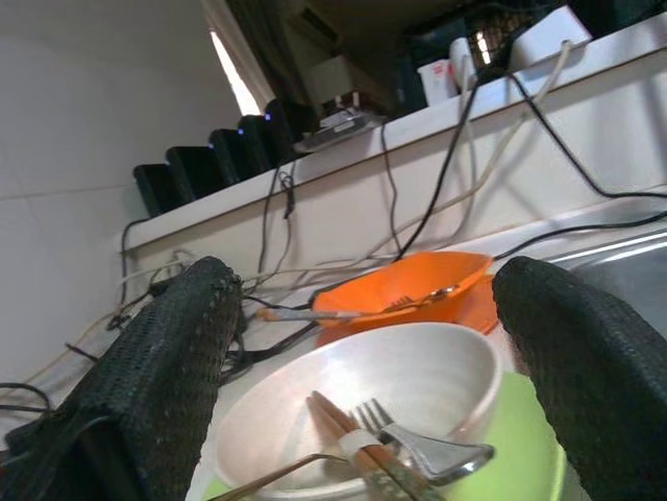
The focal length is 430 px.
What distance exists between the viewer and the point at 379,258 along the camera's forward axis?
0.655m

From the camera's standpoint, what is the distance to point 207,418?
81 millimetres

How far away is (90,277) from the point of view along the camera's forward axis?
0.740m

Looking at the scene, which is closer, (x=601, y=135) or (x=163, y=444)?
(x=163, y=444)

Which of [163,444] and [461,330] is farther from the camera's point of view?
[461,330]

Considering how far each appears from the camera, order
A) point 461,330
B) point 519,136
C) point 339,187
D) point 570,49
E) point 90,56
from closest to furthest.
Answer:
point 461,330 → point 570,49 → point 519,136 → point 339,187 → point 90,56

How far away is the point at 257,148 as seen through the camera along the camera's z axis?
2.423 feet

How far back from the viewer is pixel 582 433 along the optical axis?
7.3cm

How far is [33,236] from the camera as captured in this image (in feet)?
2.206

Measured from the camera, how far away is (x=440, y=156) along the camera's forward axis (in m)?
0.614

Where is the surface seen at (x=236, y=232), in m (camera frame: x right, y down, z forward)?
(-0.181, -0.032, 0.755)

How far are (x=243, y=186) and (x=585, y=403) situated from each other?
26.36 inches

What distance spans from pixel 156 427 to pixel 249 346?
0.587 metres

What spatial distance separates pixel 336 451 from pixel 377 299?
0.917 feet

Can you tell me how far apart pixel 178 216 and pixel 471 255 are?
529 mm

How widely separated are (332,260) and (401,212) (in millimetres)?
141

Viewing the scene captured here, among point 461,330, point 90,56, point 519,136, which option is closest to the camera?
point 461,330

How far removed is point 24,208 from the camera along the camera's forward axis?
67.2 cm

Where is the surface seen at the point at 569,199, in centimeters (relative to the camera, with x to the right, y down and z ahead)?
(32.1, -6.9, 57.8)

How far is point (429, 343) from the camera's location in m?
0.281

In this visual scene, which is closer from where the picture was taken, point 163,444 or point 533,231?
point 163,444

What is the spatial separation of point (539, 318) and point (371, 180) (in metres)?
0.580

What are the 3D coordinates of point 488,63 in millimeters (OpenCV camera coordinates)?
(206, -255, 571)
